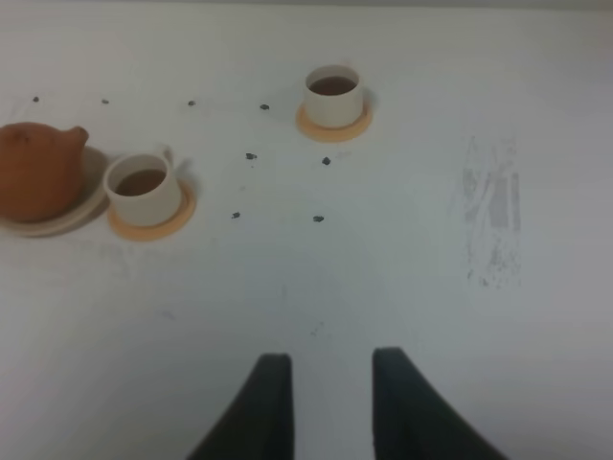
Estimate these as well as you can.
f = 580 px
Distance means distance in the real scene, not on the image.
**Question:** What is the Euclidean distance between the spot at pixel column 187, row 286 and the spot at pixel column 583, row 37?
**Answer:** 17.6in

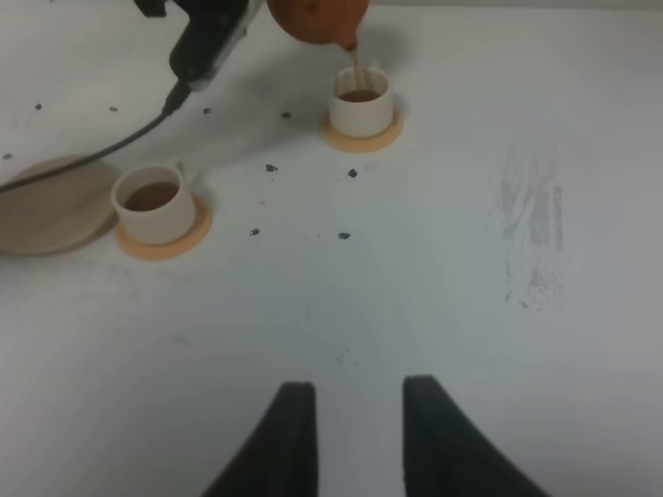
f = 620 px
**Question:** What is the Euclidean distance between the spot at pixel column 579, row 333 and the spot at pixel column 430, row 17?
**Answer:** 14.2in

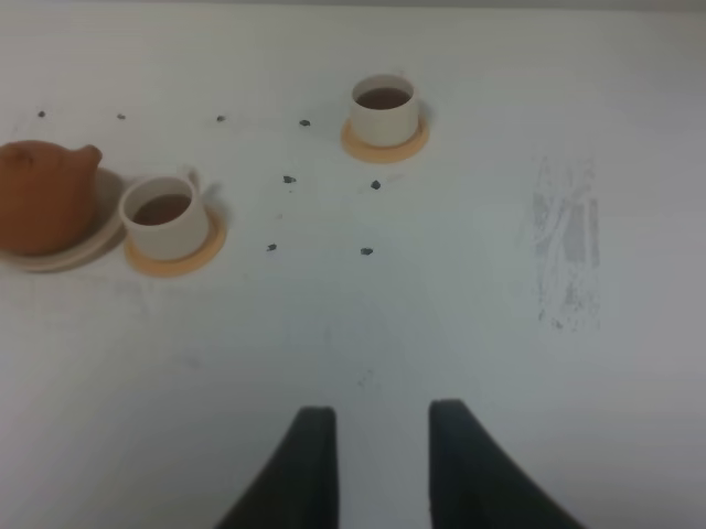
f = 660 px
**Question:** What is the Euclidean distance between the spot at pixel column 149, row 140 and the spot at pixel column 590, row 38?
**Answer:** 14.8in

